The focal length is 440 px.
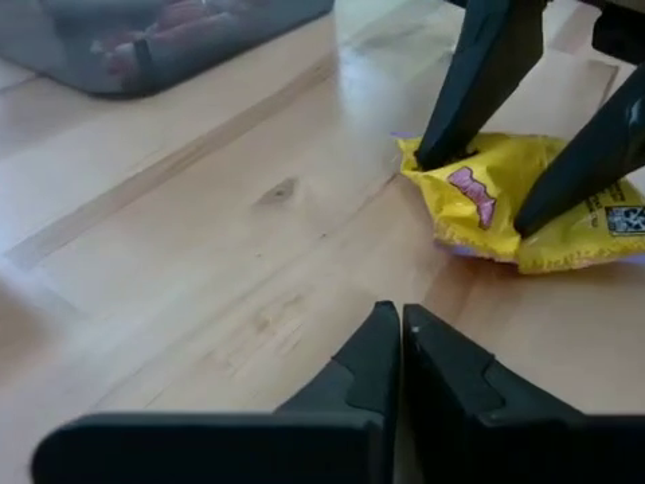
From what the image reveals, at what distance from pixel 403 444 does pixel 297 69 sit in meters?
0.186

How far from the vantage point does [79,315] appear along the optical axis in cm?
11.6

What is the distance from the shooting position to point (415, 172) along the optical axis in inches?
5.46

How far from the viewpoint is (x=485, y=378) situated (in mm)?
65

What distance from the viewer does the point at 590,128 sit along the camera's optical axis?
0.110m

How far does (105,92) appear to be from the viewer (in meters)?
0.193

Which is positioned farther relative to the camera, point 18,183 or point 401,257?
point 18,183

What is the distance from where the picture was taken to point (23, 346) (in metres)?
0.110

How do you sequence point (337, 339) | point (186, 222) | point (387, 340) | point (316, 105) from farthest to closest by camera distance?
point (316, 105) → point (186, 222) → point (337, 339) → point (387, 340)

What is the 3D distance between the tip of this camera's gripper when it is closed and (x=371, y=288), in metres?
0.016

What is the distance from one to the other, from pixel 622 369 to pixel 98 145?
18.6 centimetres

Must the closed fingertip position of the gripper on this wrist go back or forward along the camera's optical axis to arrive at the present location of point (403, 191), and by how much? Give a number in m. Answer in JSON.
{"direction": "forward", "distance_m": 0.043}

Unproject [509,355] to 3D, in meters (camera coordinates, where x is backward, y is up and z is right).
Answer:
(-0.105, -0.029, 0.047)

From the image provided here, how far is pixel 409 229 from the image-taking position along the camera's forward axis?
138 millimetres

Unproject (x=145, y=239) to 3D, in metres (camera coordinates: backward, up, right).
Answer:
(-0.135, 0.001, -0.052)

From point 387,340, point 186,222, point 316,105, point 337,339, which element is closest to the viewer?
point 387,340

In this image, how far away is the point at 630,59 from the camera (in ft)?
0.496

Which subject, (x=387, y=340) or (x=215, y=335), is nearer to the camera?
(x=387, y=340)

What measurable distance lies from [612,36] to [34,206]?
208mm

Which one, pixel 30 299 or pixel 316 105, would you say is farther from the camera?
pixel 316 105

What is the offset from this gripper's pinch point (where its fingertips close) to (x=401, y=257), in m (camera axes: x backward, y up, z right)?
(-0.021, 0.015, 0.004)

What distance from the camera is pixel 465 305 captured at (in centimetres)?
11.6

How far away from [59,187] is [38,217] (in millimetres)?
15

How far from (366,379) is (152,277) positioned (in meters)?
0.080

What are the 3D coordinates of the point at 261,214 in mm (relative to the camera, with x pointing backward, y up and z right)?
(-143, 9, -19)

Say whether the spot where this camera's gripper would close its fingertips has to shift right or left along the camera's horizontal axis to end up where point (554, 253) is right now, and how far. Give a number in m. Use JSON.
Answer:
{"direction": "right", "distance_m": 0.046}
